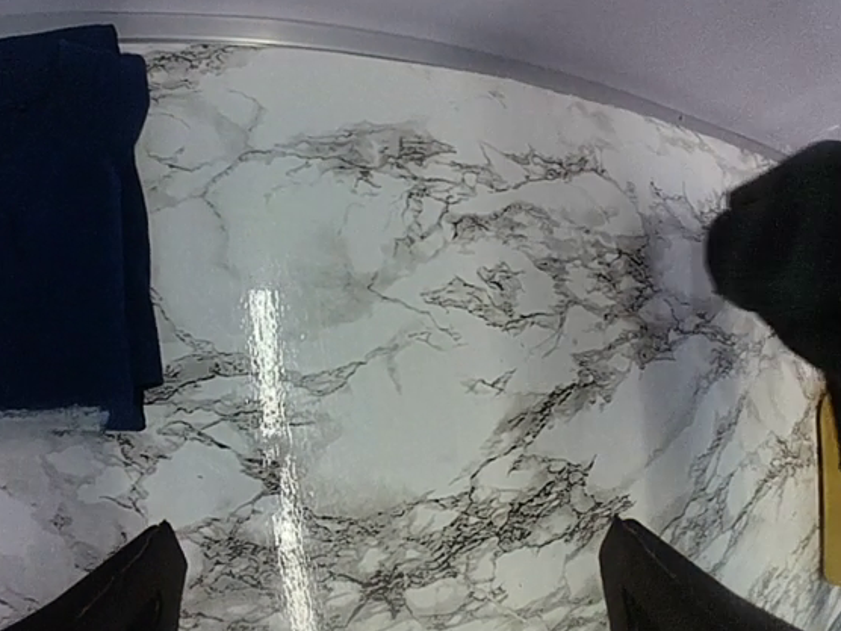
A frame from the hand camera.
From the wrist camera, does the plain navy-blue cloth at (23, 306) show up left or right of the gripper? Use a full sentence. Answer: With respect to the fingers, the plain navy-blue cloth is located on the left.
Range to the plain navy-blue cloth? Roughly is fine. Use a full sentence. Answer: Relative to the camera, the plain navy-blue cloth sits at a depth of 17 cm.
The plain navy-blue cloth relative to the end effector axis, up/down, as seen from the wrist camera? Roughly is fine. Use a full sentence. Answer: To line the gripper up with the plain navy-blue cloth in its own frame, it must move 1 cm up.
